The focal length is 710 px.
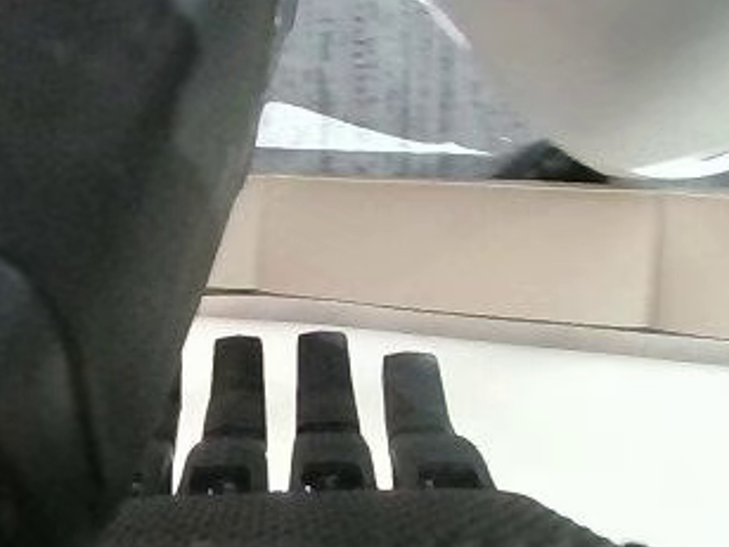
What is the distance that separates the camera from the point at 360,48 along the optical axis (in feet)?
2.17

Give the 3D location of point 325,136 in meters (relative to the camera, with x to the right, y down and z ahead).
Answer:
(-0.038, -0.127, 0.675)

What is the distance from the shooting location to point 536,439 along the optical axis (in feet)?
0.94

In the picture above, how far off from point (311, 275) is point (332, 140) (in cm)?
24.3

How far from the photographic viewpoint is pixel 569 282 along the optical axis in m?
0.46

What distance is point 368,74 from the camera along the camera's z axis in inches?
26.20

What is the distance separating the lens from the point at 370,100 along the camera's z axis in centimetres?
66.8

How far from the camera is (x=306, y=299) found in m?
0.45

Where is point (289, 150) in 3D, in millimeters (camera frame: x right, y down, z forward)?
(-71, -116, 678)

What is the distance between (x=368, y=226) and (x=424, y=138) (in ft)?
0.71

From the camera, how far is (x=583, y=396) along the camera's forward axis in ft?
1.03

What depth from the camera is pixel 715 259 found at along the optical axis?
17.95 inches

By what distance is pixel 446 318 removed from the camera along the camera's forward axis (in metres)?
0.44

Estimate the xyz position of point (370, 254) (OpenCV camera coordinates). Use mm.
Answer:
(3, -12, 470)
